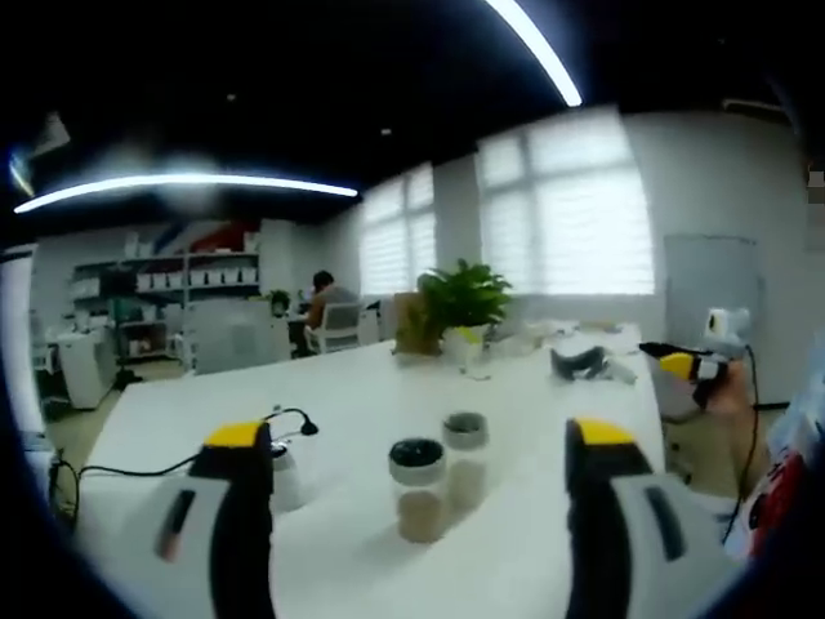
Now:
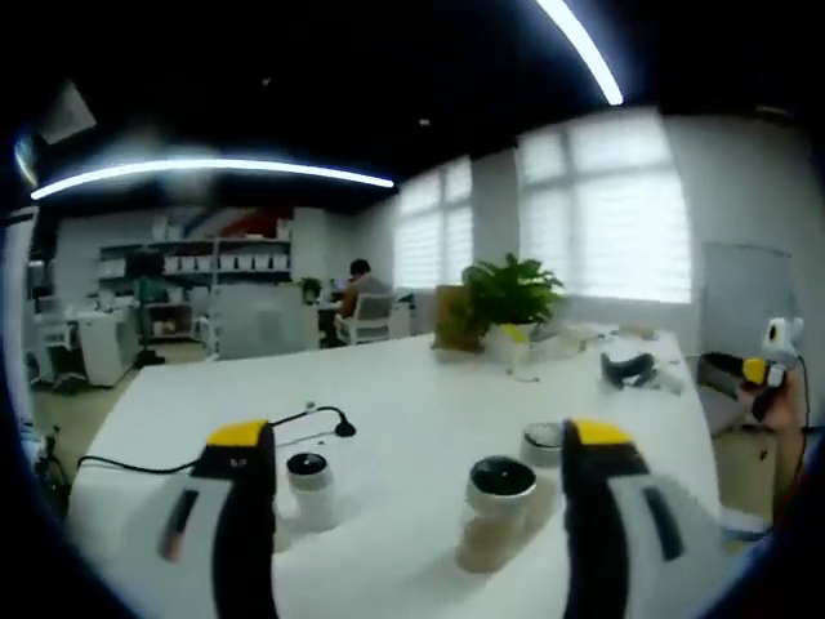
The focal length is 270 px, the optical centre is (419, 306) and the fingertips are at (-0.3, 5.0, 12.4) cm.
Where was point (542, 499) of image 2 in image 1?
[472, 481]
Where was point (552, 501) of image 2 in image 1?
[484, 483]
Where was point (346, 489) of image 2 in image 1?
[309, 479]
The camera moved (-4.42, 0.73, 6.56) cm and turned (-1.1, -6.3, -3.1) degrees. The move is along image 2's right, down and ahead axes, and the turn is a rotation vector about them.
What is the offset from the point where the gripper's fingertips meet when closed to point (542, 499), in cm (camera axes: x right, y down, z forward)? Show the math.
Same point in image 1: (472, 481)
Lens distortion: too large to triangulate
Depth by eye ≈ 19.9 cm
Right of the camera ≈ 12.4 cm
Down from the camera ≈ 19.6 cm
From the fingertips = (right, down, depth) − fingertips = (12.4, 19.6, 19.9) − (-0.3, 5.0, 12.4) = (12.7, 14.6, 7.5) cm
Between the fingers? no
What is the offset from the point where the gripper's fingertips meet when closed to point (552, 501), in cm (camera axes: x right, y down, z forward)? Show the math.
Same point in image 1: (484, 483)
Lens distortion: too large to triangulate
Depth by eye ≈ 20.4 cm
Right of the camera ≈ 14.1 cm
Down from the camera ≈ 20.7 cm
From the fingertips = (right, down, depth) − fingertips = (14.1, 20.7, 20.4) − (-0.3, 5.0, 12.4) = (14.4, 15.7, 8.0) cm
Between the fingers? no
